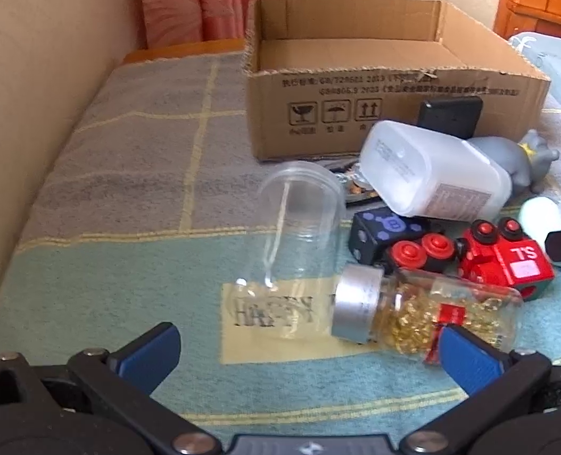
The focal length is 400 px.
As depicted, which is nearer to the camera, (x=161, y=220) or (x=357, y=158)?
(x=161, y=220)

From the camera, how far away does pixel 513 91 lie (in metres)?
0.265

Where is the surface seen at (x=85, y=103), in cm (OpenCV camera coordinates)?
(-22.9, -14.4, 40.9)

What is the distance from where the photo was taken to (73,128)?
38.1 centimetres

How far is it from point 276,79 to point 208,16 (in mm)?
408

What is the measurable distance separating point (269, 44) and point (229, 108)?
13.7 centimetres

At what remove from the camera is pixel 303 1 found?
1.411 ft

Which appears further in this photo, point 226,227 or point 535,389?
point 226,227

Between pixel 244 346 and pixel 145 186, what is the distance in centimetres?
15.5

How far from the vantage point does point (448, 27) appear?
1.413ft

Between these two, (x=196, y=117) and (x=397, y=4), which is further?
(x=397, y=4)

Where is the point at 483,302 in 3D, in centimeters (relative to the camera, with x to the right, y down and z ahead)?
(9.8, 3.6, 17.1)

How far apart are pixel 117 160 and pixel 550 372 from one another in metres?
0.326

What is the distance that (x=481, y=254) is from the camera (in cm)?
20.8

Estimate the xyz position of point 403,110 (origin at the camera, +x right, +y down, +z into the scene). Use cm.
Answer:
(9.1, -8.8, 27.9)

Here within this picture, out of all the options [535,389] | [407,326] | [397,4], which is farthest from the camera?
[397,4]

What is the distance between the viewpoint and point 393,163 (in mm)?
224

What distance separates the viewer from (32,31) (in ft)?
0.938

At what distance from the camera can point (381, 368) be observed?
0.192 metres

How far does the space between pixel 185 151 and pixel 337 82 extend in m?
0.140

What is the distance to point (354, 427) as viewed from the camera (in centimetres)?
17.2

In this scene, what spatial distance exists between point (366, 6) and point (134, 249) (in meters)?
0.400

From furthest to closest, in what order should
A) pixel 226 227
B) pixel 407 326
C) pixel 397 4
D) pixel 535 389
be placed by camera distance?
pixel 397 4 > pixel 226 227 > pixel 407 326 > pixel 535 389
